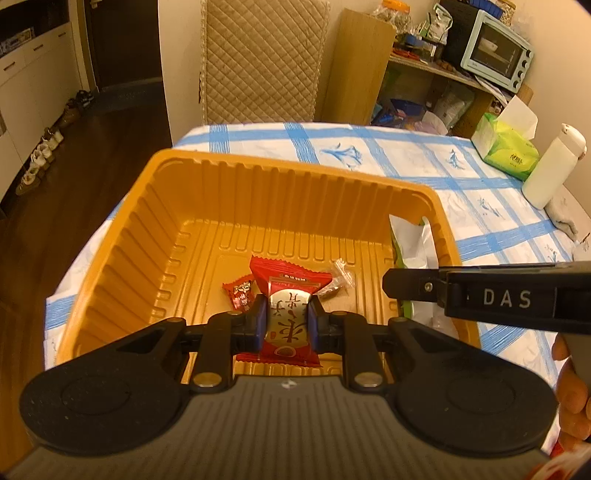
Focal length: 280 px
Input: Figure out whether the spot at [329, 295] or the pouch at [412, 244] is nearer the camera.
Output: The pouch at [412, 244].
Input: Figure out whether the quilted chair at [262, 59] or the red snack packet at [290, 295] is nearer the camera.
Output: The red snack packet.
Input: Figure out whether the orange tray at [259, 177] or the blue-checked cloth at [369, 151] is nearer the camera.
Output: The orange tray.
Input: Figure out whether the green tissue box at [506, 148] or the small red candy at [240, 294] is nearer the camera.
Output: The small red candy.
Input: Figure out whether the spot at [178, 104] or the spot at [131, 65] is nearer the camera.
Output: The spot at [178, 104].
Input: Figure out whether the spot at [318, 256] or the spot at [365, 350] is nearer the camera.
Output: The spot at [365, 350].
